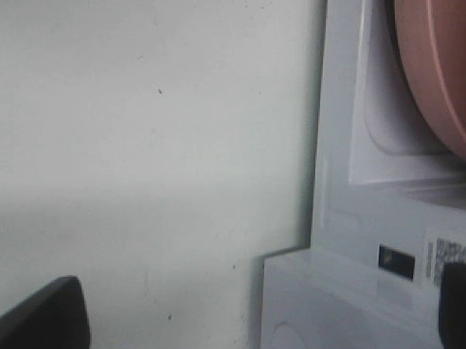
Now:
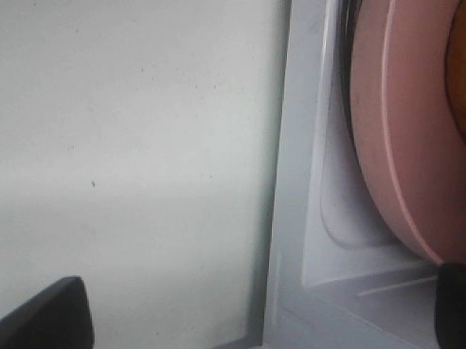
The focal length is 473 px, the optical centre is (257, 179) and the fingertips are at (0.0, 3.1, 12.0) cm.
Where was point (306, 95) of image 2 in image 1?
[350, 7]
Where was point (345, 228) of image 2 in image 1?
[387, 136]
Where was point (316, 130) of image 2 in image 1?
[361, 37]
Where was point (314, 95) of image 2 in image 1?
[358, 4]
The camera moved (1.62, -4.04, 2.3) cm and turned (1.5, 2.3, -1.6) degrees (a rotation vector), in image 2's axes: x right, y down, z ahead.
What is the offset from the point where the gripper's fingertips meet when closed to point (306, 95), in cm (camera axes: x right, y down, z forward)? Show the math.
In image 1: (350, 7)
Lens distortion: small
With the camera's turn undone = (350, 7) rotated by (-1.5, -2.3, 1.6) degrees = (334, 24)
Parallax in y = 24 - 95 = -71 px
Pixels from centre = 24 - 179 = -155 px
Depth = (focal length * move down - pixels from centre * move ahead) / parallax = (473 * (-4.04) - (-155) * 2.3) / (-71) = (-1910.92 - (-356.5)) / (-71) = -1554.42 / (-71) = 21.9 cm
Right of the camera = (x - centre x) * depth / focal length = (306 - 257) * 21.9 / 473 = 2.3 cm
Down from the camera = (y - centre y) * depth / focal length = (95 - 179) * 21.9 / 473 = -3.9 cm
Offset = (right, down, depth) - fingertips = (2.3, -3.9, 21.9) - (0.0, 3.1, 12.0) = (2.3, -7.0, 9.9) cm
Between the fingers? no
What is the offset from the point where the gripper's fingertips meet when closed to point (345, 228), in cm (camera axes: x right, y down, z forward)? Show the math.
In image 1: (387, 136)
Lens distortion: small
With the camera's turn undone = (387, 136) rotated by (-1.5, -2.3, 1.6) degrees = (368, 152)
Parallax in y = 152 - 228 = -76 px
Pixels from centre = 152 - 179 = -27 px
Depth = (focal length * move down - pixels from centre * move ahead) / parallax = (473 * (-4.04) - (-27) * 2.3) / (-76) = (-1910.92 - (-62.1)) / (-76) = -1848.82 / (-76) = 24.3 cm
Right of the camera = (x - centre x) * depth / focal length = (345 - 257) * 24.3 / 473 = 4.5 cm
Down from the camera = (y - centre y) * depth / focal length = (228 - 179) * 24.3 / 473 = 2.5 cm
Offset = (right, down, depth) - fingertips = (4.5, 2.5, 24.3) - (0.0, 3.1, 12.0) = (4.5, -0.6, 12.3) cm
Between the fingers? no
